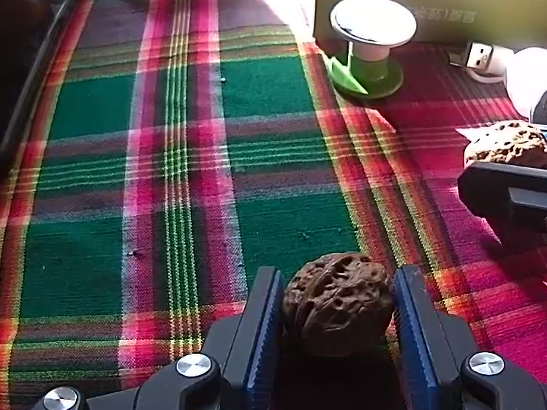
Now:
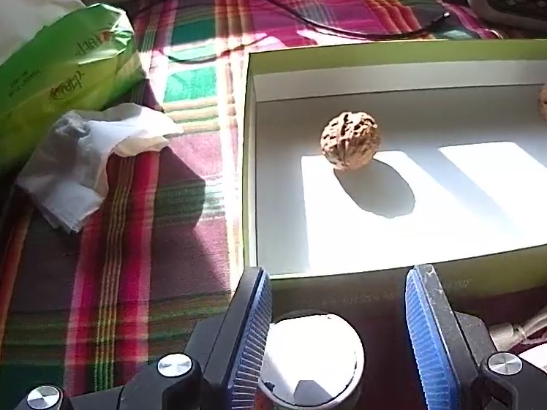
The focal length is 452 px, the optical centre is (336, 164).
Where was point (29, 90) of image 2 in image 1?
out of view
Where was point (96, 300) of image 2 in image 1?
[168, 32]
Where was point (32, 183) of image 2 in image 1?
out of view
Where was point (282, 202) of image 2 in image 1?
out of view
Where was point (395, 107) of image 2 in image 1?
out of view
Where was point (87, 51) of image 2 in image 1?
out of view
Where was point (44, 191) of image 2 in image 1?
out of view
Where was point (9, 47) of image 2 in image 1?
out of view
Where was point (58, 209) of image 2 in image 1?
out of view
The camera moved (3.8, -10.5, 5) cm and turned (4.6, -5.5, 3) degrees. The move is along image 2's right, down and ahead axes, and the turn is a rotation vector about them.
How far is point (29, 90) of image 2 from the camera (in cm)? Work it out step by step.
Same point in image 1: out of view, so can't triangulate
Estimated depth ≈ 22.1 cm
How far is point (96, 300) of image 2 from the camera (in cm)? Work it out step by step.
Same point in image 1: (168, 32)
Lens distortion: too large to triangulate
Estimated depth ≈ 17.1 cm
